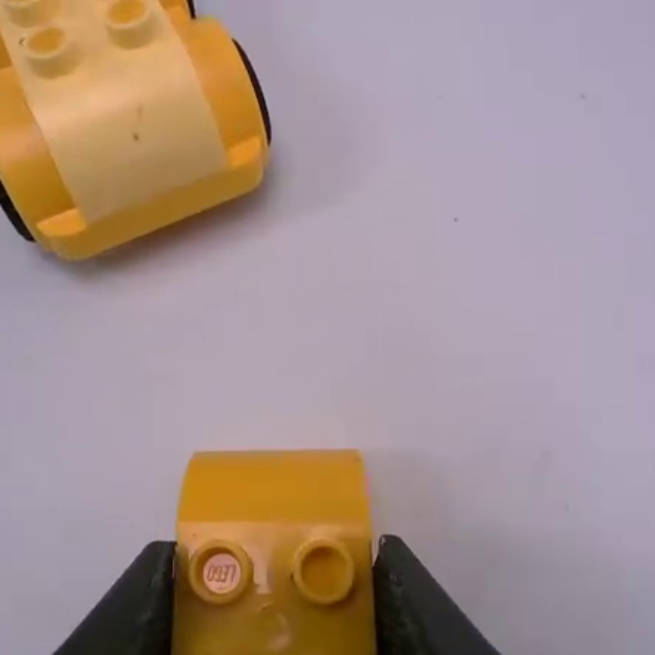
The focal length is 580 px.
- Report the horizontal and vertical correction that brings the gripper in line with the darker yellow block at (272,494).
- Getting the TCP in line with the darker yellow block at (272,494) takes 0.1 centimetres to the left and 1.6 centimetres up.
